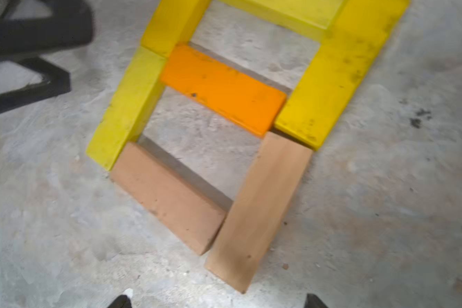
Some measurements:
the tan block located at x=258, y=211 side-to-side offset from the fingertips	26 mm right
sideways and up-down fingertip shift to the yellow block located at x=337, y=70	72 mm right, 76 mm up
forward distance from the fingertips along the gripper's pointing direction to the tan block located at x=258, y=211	56 mm
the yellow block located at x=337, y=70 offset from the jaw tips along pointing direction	87 mm
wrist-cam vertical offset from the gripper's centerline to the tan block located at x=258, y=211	3 mm up
